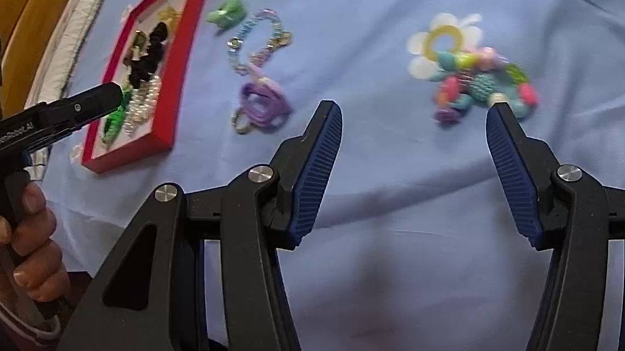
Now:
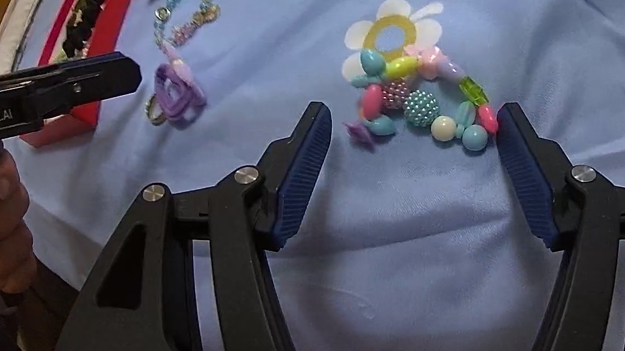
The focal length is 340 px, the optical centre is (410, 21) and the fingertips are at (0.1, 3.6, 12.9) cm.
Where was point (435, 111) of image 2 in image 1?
[492, 90]
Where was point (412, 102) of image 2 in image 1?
[476, 86]
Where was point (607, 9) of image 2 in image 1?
[603, 4]
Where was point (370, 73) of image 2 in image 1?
[447, 69]
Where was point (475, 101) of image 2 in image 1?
[517, 80]
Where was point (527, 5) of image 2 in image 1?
[542, 8]
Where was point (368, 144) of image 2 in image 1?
[453, 118]
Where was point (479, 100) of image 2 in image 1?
[520, 79]
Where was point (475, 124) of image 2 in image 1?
[518, 98]
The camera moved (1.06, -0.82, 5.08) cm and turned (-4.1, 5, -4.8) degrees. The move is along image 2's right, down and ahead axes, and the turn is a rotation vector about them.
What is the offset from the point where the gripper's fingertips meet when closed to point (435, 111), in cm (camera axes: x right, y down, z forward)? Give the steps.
Same point in image 1: (492, 90)
Lens distortion: small
Corrected for the turn = (492, 90) rotated by (4.1, -5, 4.8) degrees = (456, 69)
Shift in y = 69 - 111 = -42 px
Pixels from centre = 69 - 21 = 48 px
Depth = (focal length × move down - pixels from centre × move ahead) / shift = (340 × (-0.82) - 48 × 5.08) / (-42) = (-278.8 - 243.84) / (-42) = -522.64 / (-42) = 12.4 cm
Right of the camera = (x - centre x) × depth / focal length = (435 - 410) × 12.4 / 340 = 0.9 cm
Down from the camera = (y - centre y) × depth / focal length = (111 - 21) × 12.4 / 340 = 3.3 cm
Offset = (right, down, depth) - fingertips = (0.9, 3.3, 12.4) - (0.1, 3.6, 12.9) = (0.8, -0.3, -0.5) cm
If I closed now, would that point be between the fingertips? yes
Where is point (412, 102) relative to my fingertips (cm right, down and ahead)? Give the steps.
Same point in image 1: (476, 86)
Lens distortion: small
Corrected for the turn = (476, 86) rotated by (4.1, -5, 4.8) degrees = (441, 64)
Shift in y = 64 - 102 = -38 px
Pixels from centre = 64 - 21 = 43 px
Depth = (focal length × move down - pixels from centre × move ahead) / shift = (340 × (-0.82) - 43 × 5.08) / (-38) = (-278.8 - 218.44) / (-38) = -497.24 / (-38) = 13.1 cm
Right of the camera = (x - centre x) × depth / focal length = (412 - 410) × 13.1 / 340 = 0.1 cm
Down from the camera = (y - centre y) × depth / focal length = (102 - 21) × 13.1 / 340 = 3.1 cm
Offset = (right, down, depth) - fingertips = (0.1, 3.1, 13.1) - (0.1, 3.6, 12.9) = (0.0, -0.5, 0.2) cm
If I closed now, would that point be between the fingertips? yes
